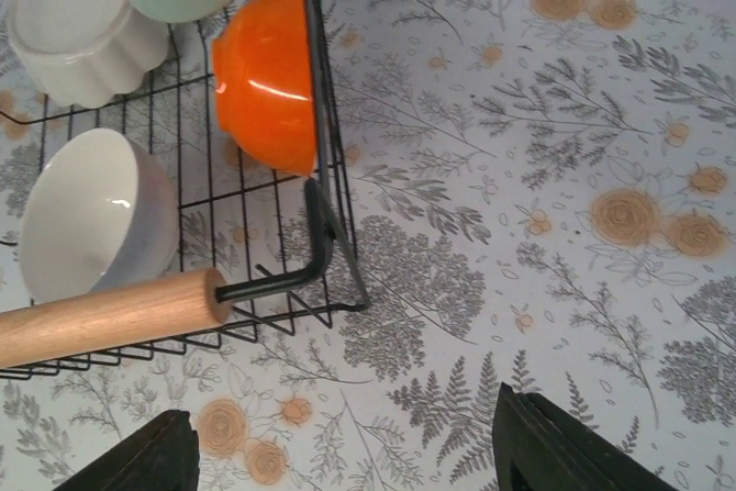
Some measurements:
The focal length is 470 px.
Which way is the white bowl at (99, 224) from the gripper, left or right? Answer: That's left.
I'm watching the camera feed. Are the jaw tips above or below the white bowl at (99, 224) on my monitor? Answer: In the picture, the jaw tips are below the white bowl at (99, 224).
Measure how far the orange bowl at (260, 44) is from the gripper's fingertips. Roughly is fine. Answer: 25 centimeters from the fingertips.
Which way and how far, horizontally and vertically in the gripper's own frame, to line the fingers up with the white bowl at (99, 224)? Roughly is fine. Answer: Move the gripper 18 centimeters left and 5 centimeters down.
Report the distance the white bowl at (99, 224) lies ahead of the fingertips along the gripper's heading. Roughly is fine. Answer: Still 25 centimeters.
